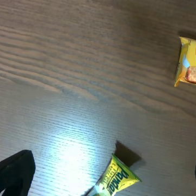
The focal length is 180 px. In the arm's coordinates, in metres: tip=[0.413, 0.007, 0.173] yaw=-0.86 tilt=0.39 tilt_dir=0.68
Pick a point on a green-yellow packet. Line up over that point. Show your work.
Green-yellow packet: pixel (118, 178)
Spot straight below the gripper: (111, 112)
Offset right in the image ≈ 0.011 m
Offset up in the image ≈ -0.090 m
Image right, in the arm's axes = (cos(yaw), sin(yaw)) = (cos(-0.86), sin(-0.86)) = (0.652, -0.758)
Image up, in the arm's axes = (-sin(yaw), cos(yaw)) = (0.758, 0.652)
Move = offset right × image right + offset up × image up = 0.011 × (0.652, -0.758) + (-0.090) × (0.758, 0.652) = (-0.061, -0.067) m
New position = tip + move = (0.413, 0.007) + (-0.061, -0.067) = (0.352, -0.060) m
Length of the move = √((-0.061)² + (-0.067)²) = 0.091 m
Lined up before moving (within 0.02 m)? 0.091 ≥ 0.02, so no
